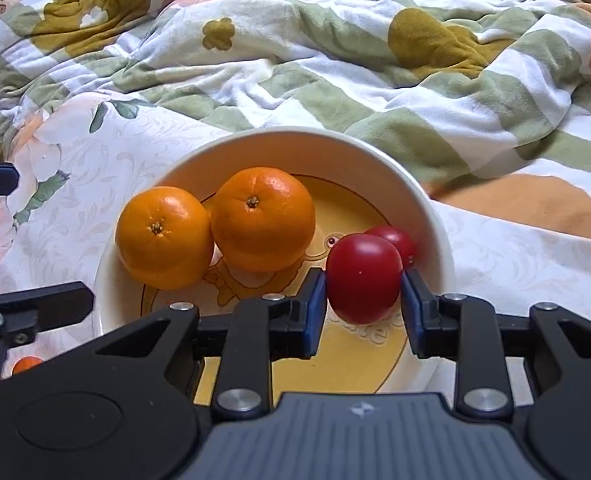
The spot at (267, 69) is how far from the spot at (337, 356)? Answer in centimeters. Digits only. 51.8
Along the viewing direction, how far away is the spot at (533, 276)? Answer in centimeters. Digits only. 20.9
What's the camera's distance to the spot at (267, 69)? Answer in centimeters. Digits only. 60.9
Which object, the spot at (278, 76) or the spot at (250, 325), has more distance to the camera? spot at (278, 76)
